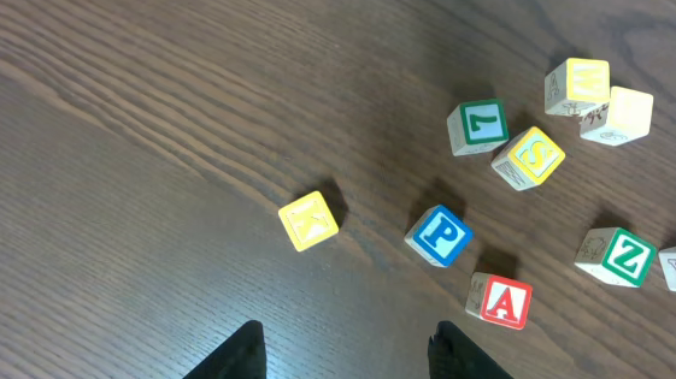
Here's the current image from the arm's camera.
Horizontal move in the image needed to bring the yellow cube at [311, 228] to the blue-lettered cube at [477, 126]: right.
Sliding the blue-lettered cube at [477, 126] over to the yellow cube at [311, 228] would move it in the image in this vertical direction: down.
